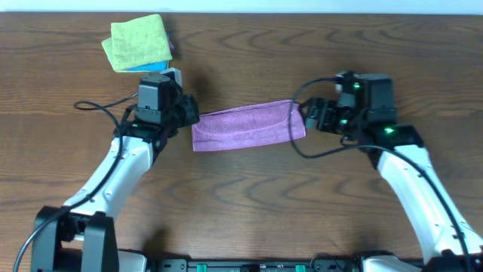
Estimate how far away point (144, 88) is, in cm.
62.6
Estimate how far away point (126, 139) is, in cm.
58.0
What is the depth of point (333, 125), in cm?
70.8
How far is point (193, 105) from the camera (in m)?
0.749
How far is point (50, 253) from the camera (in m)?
0.422
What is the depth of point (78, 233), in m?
0.459
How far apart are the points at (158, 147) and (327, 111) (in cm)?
34.1
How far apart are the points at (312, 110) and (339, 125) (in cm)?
6.5
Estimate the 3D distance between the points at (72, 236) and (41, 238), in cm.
4.7
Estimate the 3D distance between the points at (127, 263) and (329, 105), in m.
0.481
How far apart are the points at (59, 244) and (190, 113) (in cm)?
37.3
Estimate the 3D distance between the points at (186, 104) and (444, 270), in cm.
55.0
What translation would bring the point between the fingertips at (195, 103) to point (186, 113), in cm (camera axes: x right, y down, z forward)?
-0.7, 3.1, -9.8
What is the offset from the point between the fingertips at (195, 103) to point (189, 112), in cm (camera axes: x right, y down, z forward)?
-0.2, 2.8, -10.1
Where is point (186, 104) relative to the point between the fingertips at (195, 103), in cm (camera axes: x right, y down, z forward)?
-0.8, 1.1, -10.5
